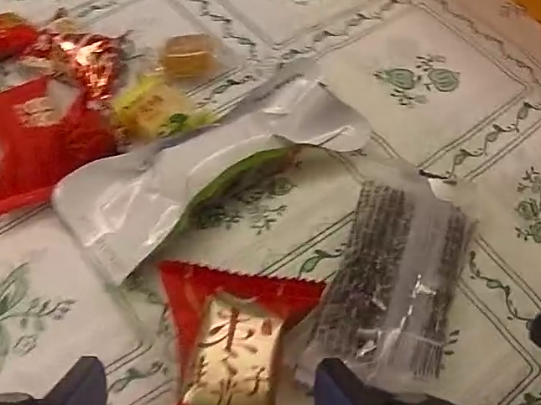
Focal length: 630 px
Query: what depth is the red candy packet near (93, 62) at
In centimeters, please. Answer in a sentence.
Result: The distance from the camera to the red candy packet near (93, 62) is 26.7 cm.
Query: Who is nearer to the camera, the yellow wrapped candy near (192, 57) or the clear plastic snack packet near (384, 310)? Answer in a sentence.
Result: Depth-wise, of the yellow wrapped candy near (192, 57) and the clear plastic snack packet near (384, 310), the nearer is the clear plastic snack packet.
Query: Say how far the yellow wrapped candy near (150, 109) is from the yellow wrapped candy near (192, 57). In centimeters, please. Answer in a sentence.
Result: The direct distance between the yellow wrapped candy near (150, 109) and the yellow wrapped candy near (192, 57) works out to 3.1 cm.
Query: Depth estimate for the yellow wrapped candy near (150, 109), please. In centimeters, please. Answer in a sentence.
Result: The distance between the camera and the yellow wrapped candy near (150, 109) comes out to 25.0 cm.
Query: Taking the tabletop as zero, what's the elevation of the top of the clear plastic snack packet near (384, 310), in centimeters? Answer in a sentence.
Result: Measured up from the tabletop, the highest point of the clear plastic snack packet near (384, 310) is at 2.3 cm.
